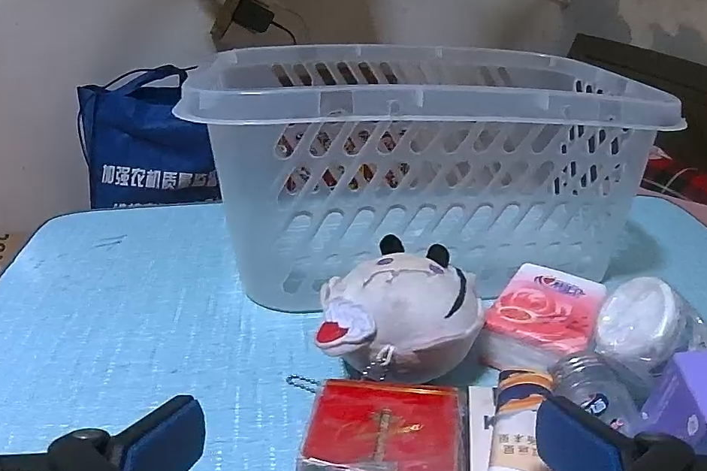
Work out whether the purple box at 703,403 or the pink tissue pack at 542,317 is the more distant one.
The pink tissue pack is further away.
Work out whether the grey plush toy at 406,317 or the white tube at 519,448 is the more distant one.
The grey plush toy is further away.
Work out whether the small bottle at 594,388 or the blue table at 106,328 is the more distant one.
The blue table is further away.
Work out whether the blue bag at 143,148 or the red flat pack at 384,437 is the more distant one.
The blue bag is further away.
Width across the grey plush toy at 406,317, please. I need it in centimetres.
7.4 cm
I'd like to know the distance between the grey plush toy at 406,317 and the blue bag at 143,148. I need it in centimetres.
That's roughly 72.7 cm.
